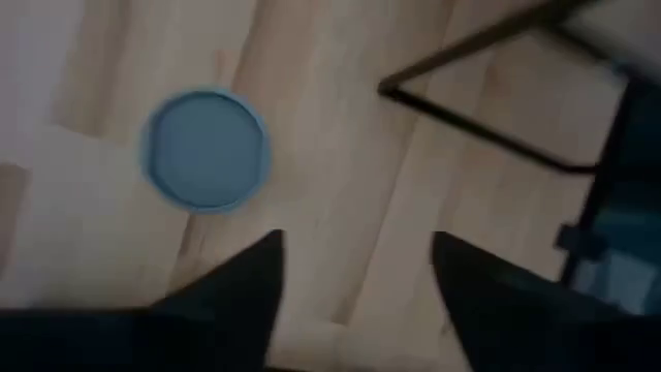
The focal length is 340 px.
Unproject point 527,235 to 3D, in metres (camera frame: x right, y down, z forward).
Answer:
(0.189, 0.044, 0.322)

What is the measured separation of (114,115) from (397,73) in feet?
0.652

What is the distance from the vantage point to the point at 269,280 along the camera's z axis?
0.083 meters

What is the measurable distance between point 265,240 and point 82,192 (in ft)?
0.621

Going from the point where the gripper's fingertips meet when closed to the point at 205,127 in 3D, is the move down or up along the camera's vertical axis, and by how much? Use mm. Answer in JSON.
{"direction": "up", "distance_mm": 53}

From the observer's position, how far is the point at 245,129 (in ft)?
0.623

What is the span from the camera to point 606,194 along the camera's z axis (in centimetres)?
33.3

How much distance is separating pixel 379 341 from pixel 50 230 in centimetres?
26.0

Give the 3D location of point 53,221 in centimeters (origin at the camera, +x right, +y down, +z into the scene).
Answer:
(-18.0, 2.1, 21.3)

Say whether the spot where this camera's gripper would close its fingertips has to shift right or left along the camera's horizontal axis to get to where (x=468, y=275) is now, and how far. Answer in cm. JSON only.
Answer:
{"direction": "right", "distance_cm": 2.3}

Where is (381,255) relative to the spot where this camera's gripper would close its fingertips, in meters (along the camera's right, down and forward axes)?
(0.031, 0.037, 0.172)

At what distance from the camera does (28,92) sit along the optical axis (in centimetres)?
20.1

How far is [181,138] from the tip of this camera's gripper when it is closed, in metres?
0.122

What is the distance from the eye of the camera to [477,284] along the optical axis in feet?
0.257

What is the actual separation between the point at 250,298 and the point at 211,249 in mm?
187

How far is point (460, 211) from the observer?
29.7 centimetres

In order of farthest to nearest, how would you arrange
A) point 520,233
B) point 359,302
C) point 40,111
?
point 520,233 > point 359,302 > point 40,111

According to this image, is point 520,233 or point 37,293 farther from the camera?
point 520,233

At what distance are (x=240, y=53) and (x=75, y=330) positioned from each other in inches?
8.93

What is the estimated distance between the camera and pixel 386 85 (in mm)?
253

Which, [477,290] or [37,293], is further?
[37,293]

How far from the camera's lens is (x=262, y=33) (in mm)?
233

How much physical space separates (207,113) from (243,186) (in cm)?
4.5

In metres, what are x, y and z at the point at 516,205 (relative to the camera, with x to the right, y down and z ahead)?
(0.174, 0.015, 0.314)

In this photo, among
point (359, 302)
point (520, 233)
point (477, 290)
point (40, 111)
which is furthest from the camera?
point (520, 233)

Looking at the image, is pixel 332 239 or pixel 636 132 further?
pixel 636 132

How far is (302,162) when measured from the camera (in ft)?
0.829
